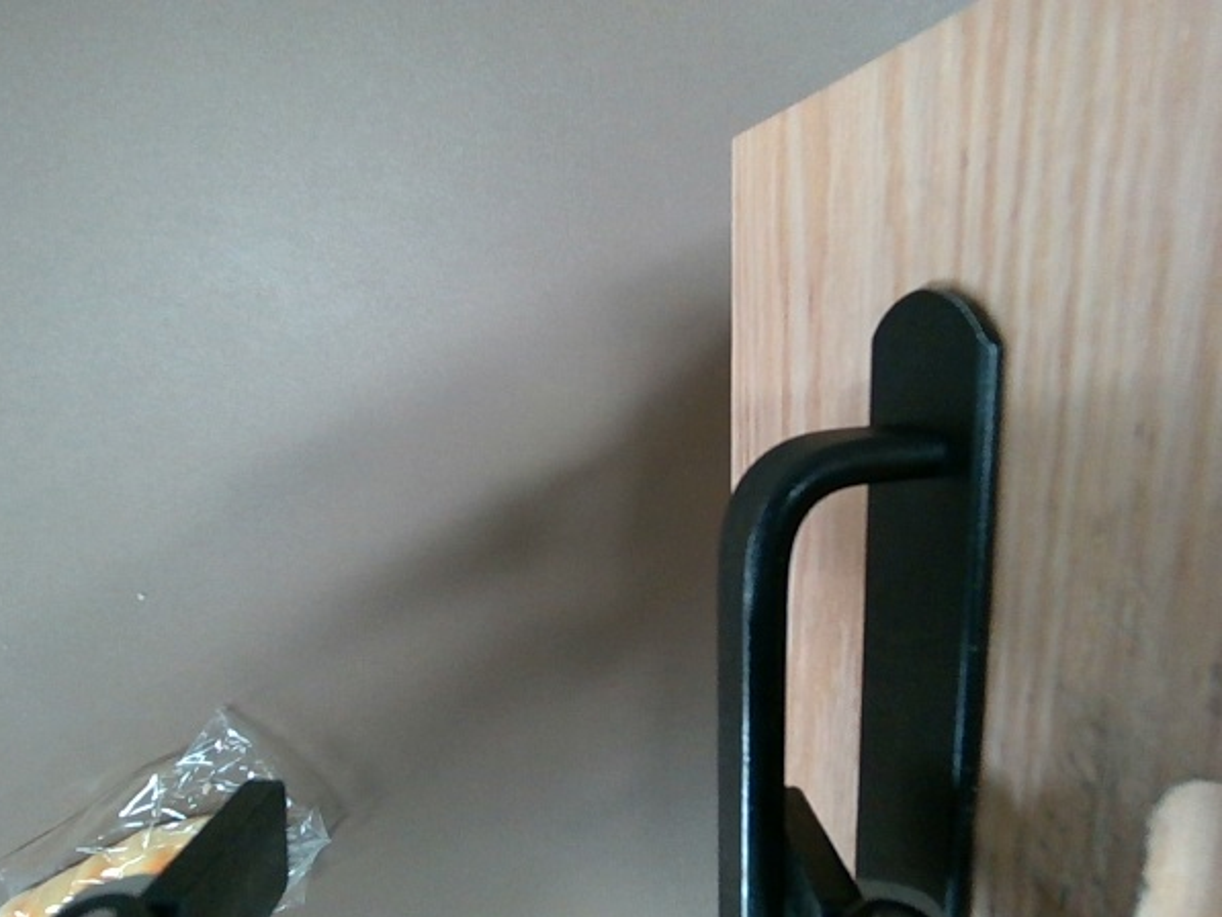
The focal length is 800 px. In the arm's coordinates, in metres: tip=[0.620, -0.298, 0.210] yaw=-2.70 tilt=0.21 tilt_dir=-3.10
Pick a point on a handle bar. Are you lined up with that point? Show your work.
Handle bar: pixel (750, 678)
Where the gripper would land: (457, 513)
Gap right in the image ≈ 0.033 m
Gap up in the image ≈ 0.034 m (measured parallel to the ground, though from here the point appears below the landing spot)
Image right, in the arm's axes = (cos(yaw), sin(yaw)) = (cos(-2.70), sin(-2.70)) = (-0.904, -0.427)
Image up, in the arm's axes = (-sin(yaw), cos(yaw)) = (0.427, -0.904)
Move = gap right · image right + gap up · image up = 0.033 · (-0.904, -0.427) + 0.034 · (0.427, -0.904) = (-0.015, -0.045) m
New position = tip + move = (0.620, -0.298) + (-0.015, -0.045) = (0.605, -0.343) m
Length of the move = √((-0.015)² + (-0.045)²) = 0.047 m
Lined up (within 0.02 m)? 0.047 ≥ 0.02, so no
